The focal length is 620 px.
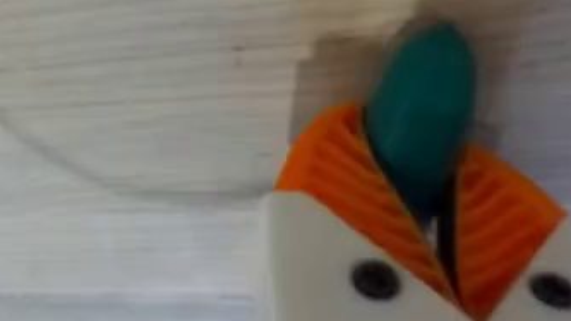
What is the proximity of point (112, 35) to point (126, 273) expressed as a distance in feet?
0.336

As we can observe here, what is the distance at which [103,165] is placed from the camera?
0.740ft

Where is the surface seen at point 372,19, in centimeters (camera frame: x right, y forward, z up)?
(2.5, 18.3, 4.1)

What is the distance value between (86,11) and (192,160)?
0.201 ft

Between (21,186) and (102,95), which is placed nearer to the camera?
(102,95)

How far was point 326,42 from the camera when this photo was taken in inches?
7.41

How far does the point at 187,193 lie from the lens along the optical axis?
0.225 metres

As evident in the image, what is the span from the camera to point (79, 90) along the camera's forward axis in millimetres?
211

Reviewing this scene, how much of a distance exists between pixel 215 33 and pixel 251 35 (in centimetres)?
1.1

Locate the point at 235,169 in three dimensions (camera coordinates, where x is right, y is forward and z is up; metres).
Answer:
(-0.018, 0.217, -0.003)

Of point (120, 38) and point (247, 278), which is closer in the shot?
point (120, 38)

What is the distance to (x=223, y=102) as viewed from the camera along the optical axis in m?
0.205

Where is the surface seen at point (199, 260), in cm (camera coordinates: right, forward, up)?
(-3.3, 24.1, -3.8)

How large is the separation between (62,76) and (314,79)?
8.7cm

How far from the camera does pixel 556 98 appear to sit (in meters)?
0.187

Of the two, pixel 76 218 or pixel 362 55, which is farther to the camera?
pixel 76 218

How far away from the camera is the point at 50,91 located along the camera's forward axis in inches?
8.41

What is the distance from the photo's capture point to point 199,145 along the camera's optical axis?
21.5 cm

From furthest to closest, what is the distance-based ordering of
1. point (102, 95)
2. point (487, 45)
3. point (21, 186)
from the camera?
point (21, 186) > point (102, 95) > point (487, 45)

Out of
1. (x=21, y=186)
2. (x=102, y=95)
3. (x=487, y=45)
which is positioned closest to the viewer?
(x=487, y=45)

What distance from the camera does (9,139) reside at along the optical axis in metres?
0.227

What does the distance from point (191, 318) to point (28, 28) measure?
0.132m

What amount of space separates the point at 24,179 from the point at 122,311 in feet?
0.233
